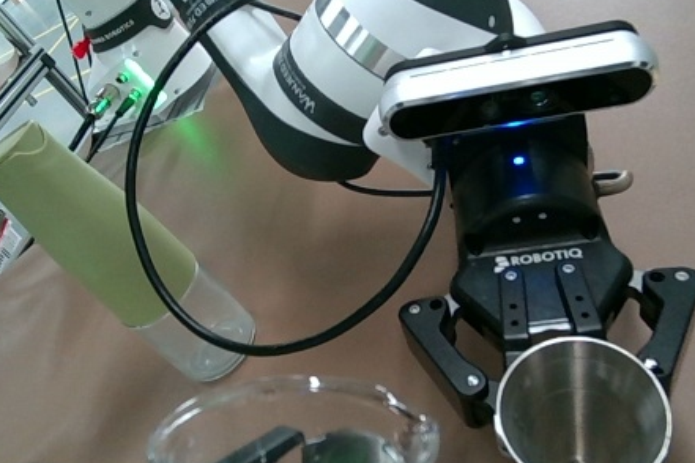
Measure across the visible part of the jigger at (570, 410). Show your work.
Physical span ≈ 5.9 cm
Edges: (496, 402), (670, 422)
Span in pixels = √((670 − 496)² + (422 − 402)²) = 175 px
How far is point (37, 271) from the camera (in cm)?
73.7
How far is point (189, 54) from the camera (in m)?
0.922
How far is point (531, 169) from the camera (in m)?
0.284
